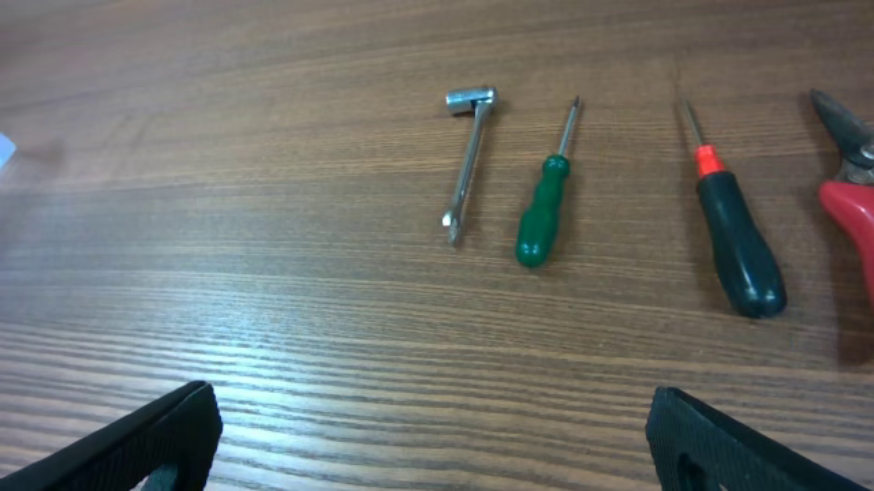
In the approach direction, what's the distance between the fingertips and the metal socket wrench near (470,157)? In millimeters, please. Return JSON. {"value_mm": 206}
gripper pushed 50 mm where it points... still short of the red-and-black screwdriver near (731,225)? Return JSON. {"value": true}
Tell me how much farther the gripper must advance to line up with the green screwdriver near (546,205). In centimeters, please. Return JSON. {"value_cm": 14.8}
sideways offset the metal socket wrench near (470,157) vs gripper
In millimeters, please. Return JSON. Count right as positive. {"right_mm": 22}
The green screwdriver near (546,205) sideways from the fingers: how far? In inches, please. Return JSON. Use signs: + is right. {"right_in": 2.3}
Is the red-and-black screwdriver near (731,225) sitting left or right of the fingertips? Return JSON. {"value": "right"}
